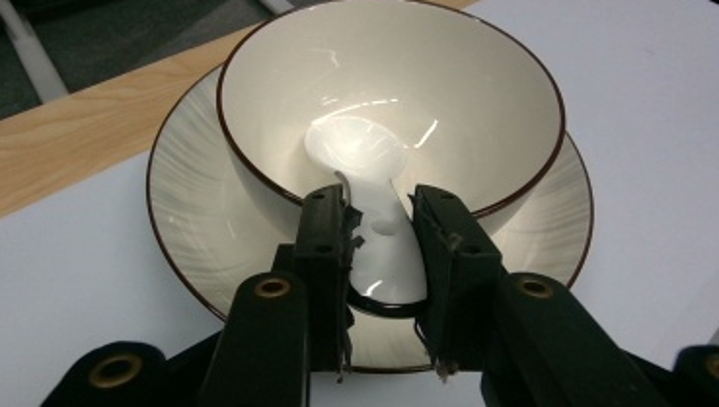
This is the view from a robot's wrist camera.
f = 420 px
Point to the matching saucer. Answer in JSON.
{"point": [186, 199]}
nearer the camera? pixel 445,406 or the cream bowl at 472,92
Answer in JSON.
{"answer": "pixel 445,406"}
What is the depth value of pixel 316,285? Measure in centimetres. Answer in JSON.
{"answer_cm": 7.5}
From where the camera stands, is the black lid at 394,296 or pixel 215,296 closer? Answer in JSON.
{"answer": null}
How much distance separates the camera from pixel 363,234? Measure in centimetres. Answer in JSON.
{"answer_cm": 9.5}
